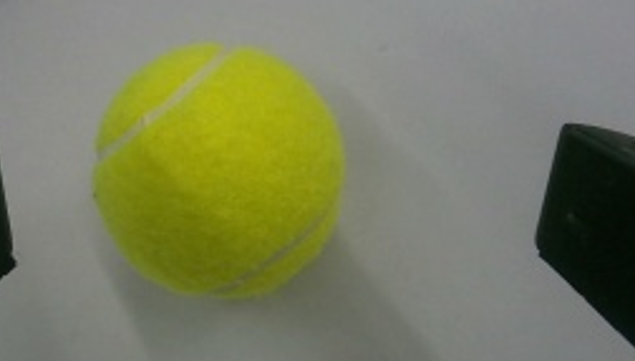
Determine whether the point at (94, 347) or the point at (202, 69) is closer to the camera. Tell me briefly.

Closer: the point at (202, 69)

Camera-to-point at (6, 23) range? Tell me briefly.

Roughly 222 mm from the viewpoint.

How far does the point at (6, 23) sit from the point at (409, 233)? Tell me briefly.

That's roughly 191 mm.

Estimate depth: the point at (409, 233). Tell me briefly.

175 mm or so.

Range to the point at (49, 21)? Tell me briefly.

222 mm.

